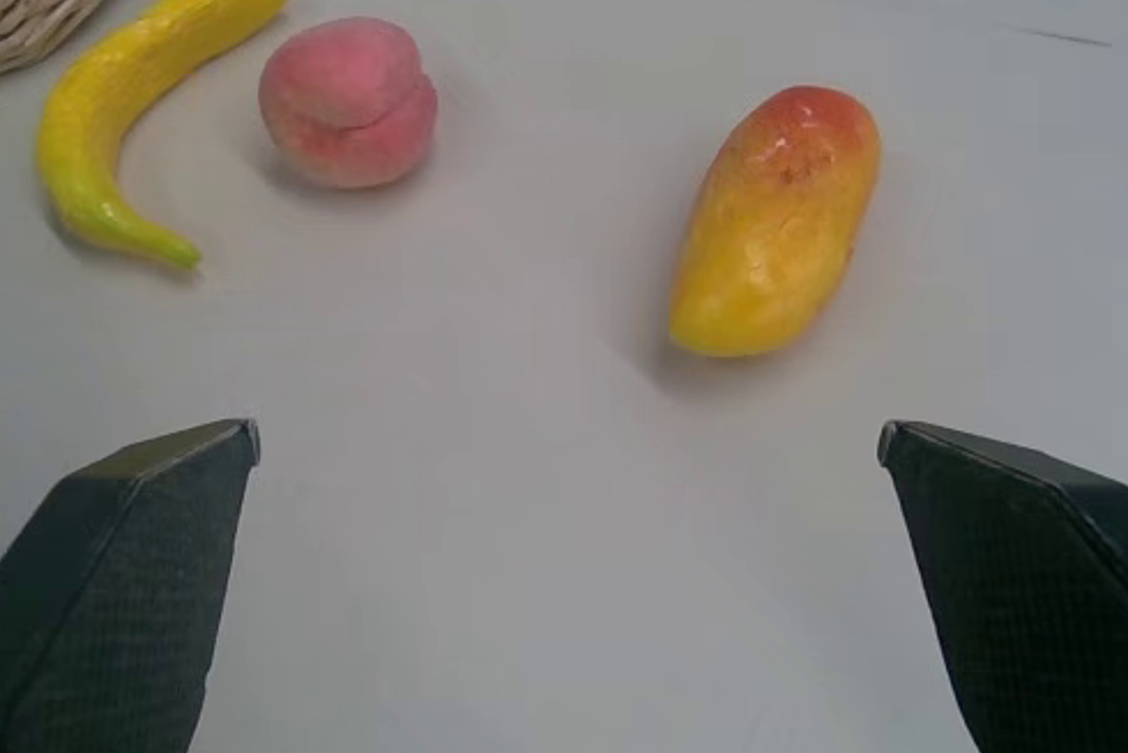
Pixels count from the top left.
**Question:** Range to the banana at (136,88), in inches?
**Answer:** 13.5

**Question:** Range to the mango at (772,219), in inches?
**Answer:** 10.5

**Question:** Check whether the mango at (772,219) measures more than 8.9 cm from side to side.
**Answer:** no

